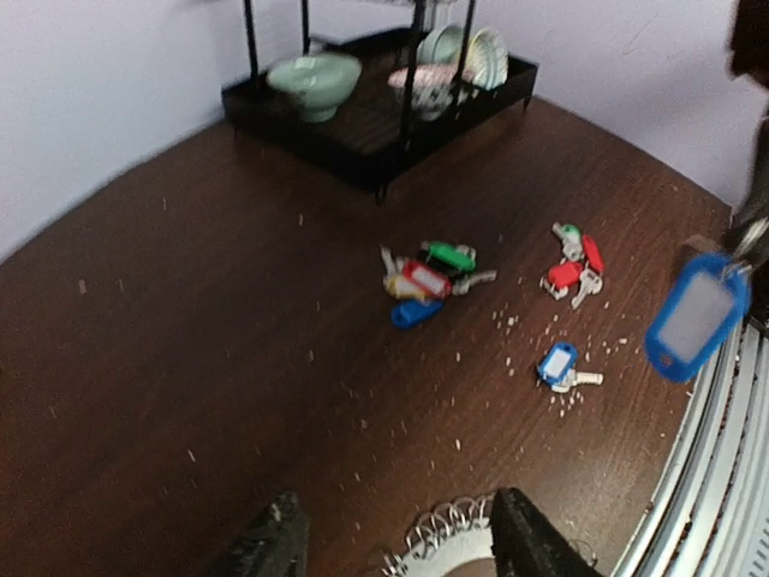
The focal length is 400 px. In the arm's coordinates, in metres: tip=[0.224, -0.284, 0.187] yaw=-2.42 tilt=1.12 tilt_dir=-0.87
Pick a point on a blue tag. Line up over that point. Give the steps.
Blue tag: pixel (709, 301)
Going straight down, the gripper lands at: (386, 551)
Offset right in the picture ≈ 0.081 m
Offset up in the picture ≈ 0.038 m
Picture right, in the arm's axes = (cos(yaw), sin(yaw)) = (cos(-2.42), sin(-2.42)) = (-0.751, -0.661)
Picture up, in the arm's axes = (-sin(yaw), cos(yaw)) = (0.661, -0.751)
Move = offset right × picture right + offset up × picture up = 0.081 × (-0.751, -0.661) + 0.038 × (0.661, -0.751) = (-0.036, -0.082) m
Goal = tip + move = (0.224, -0.284) + (-0.036, -0.082) = (0.188, -0.366) m
Length of the move = √((-0.036)² + (-0.082)²) = 0.090 m
Lined up to begin with (within 0.02 m)? 0.090 ≥ 0.02, so no
